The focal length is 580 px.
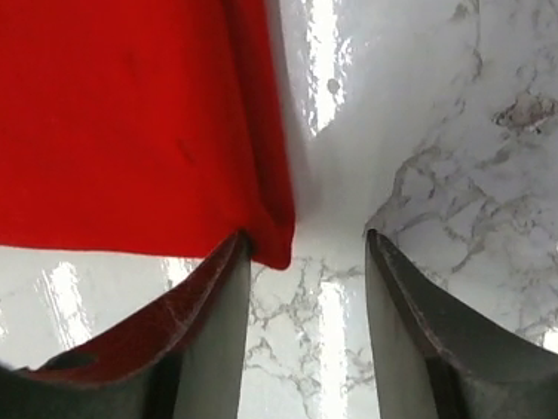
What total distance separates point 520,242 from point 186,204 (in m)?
0.085

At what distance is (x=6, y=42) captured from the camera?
0.499ft

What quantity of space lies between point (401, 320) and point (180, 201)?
82mm

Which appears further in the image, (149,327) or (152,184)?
(152,184)

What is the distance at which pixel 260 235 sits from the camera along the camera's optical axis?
15.5 cm

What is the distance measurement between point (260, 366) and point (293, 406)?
1.8cm

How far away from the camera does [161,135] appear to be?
0.145 meters

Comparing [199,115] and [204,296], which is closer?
[204,296]

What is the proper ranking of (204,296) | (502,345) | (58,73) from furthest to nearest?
(58,73) > (204,296) > (502,345)

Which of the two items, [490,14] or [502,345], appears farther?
[490,14]

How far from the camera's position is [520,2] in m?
0.109

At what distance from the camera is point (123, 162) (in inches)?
6.17

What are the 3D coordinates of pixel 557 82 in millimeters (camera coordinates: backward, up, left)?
(-113, 26, -57)

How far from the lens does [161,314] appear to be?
0.095 metres

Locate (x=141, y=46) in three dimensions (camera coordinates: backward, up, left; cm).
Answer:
(-13.3, 3.7, 3.1)

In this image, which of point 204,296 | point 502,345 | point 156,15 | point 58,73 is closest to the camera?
point 502,345

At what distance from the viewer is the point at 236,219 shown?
5.96 inches

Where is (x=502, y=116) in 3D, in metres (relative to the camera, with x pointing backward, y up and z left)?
(-0.121, 0.020, -0.048)

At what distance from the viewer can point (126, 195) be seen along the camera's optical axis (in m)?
0.162

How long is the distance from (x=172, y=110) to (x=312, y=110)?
33 mm

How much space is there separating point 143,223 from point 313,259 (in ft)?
0.161

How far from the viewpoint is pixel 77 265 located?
8.16 inches
